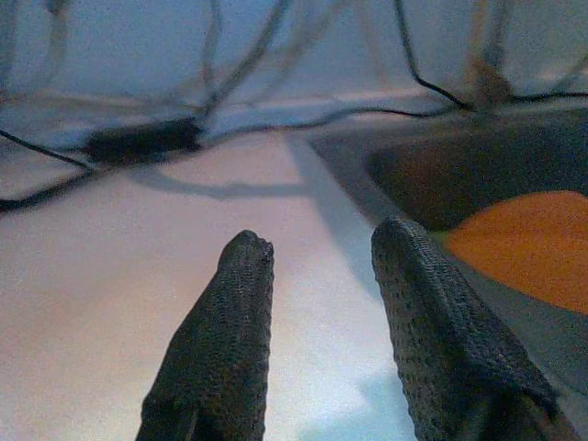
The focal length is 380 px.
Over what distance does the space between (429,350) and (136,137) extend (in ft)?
1.460

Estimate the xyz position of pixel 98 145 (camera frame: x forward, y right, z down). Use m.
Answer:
(0.428, -0.233, -0.092)

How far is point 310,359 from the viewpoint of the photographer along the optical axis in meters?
0.173

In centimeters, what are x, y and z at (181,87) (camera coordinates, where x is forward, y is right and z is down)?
(46.4, -14.8, -17.2)

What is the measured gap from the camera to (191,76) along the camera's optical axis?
45.9cm

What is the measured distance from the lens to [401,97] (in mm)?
528

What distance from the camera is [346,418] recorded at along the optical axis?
0.147 metres

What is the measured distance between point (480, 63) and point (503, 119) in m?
0.084

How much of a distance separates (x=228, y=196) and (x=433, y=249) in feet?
0.925

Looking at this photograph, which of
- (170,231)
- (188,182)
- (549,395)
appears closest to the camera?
(549,395)

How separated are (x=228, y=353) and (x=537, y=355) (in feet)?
0.526

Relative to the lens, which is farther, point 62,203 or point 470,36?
point 470,36

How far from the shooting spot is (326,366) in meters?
0.169

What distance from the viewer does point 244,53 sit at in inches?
18.05

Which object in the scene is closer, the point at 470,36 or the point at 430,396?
the point at 430,396

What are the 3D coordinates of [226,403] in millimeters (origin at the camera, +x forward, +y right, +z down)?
(56, -11, 27)

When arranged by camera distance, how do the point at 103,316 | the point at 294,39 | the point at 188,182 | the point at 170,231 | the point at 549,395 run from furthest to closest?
1. the point at 294,39
2. the point at 188,182
3. the point at 170,231
4. the point at 103,316
5. the point at 549,395

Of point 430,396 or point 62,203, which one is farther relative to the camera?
point 62,203

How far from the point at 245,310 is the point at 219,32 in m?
0.453

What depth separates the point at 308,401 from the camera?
154 mm

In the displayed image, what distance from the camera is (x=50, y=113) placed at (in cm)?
45.0

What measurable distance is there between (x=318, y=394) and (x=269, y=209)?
184 mm

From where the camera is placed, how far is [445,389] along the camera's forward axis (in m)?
0.061
